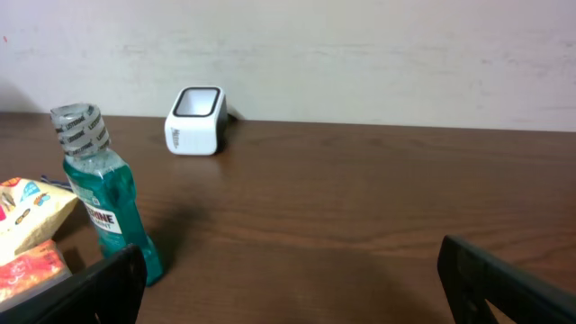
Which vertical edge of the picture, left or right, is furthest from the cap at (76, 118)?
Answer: Right.
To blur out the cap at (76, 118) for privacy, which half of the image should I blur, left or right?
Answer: Left.
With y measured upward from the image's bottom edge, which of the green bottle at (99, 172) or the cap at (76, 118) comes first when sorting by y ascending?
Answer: The green bottle.
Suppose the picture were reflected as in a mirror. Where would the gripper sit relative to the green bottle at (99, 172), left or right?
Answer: Left.
